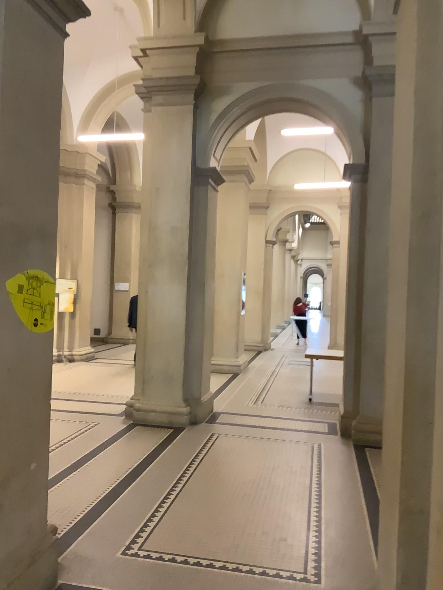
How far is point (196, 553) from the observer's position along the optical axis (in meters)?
3.09

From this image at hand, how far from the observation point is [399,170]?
188cm

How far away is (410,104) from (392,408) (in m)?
1.16

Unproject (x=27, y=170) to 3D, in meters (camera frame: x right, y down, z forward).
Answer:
(-0.93, -0.57, 2.38)

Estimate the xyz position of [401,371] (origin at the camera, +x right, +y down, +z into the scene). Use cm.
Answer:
(68, 31, 185)

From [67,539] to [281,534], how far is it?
142 centimetres

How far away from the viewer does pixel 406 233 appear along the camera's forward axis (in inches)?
73.2

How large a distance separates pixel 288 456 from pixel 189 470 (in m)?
1.07

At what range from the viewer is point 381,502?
7.00ft

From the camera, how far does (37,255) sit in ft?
8.00

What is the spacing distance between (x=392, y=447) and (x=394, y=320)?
495mm

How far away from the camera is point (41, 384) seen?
8.38 ft

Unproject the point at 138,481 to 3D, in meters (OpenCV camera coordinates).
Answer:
(-0.70, 1.64, 4.18)

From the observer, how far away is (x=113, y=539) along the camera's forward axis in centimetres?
322

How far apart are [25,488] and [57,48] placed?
227 centimetres

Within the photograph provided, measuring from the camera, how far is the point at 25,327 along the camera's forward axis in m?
2.39

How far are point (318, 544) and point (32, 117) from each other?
3105mm

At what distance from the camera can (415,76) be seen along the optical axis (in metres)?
1.85
